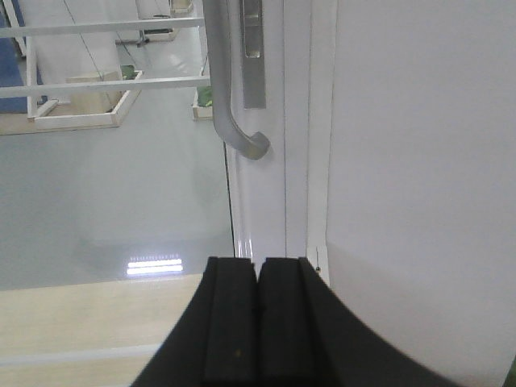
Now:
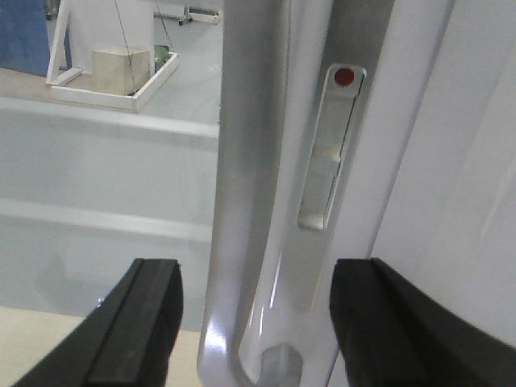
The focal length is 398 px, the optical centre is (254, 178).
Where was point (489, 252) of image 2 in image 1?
[325, 38]
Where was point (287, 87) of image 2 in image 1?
out of view
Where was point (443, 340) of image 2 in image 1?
on the gripper
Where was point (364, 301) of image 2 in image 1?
on the gripper
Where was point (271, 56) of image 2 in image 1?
out of view
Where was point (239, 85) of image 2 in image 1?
out of view
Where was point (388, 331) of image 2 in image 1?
on the gripper
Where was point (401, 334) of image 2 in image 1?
on the gripper
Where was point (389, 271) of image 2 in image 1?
on the gripper
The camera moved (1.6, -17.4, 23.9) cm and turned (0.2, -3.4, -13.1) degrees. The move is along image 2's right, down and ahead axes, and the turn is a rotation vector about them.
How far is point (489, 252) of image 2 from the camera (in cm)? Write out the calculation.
In image 1: (325, 38)
Lens distortion: small
Corrected for the turn = (325, 38) rotated by (-0.2, 3.4, 13.1) degrees = (380, 60)
Shift in y = 60 - 252 = -192 px
Pixels from centre = 60 - 178 = -118 px
Depth = (focal length * move down - pixels from centre * move ahead) / shift = (398 * (-17.4) - (-118) * 23.9) / (-192) = (-6925.2 - (-2820.2)) / (-192) = -4105 / (-192) = 21.4 cm
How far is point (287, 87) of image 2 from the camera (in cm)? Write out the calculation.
In image 1: out of view, so can't triangulate
Depth ~ 19.4 cm
